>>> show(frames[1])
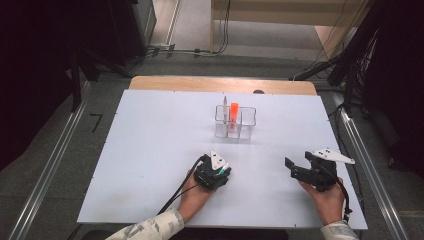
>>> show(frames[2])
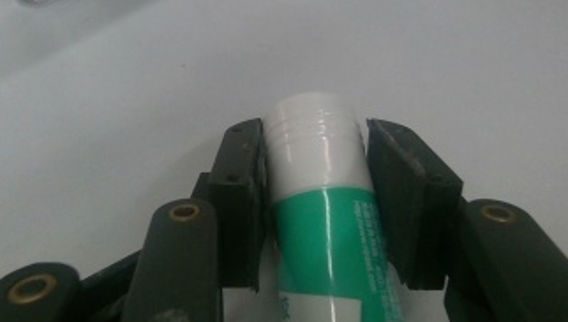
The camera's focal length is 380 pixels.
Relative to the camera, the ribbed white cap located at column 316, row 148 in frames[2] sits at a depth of 8.8 cm.
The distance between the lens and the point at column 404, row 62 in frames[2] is 13.3 cm.
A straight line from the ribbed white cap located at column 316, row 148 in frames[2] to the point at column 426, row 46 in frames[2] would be 7.6 cm long.
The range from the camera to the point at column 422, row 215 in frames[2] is 7.3 cm.
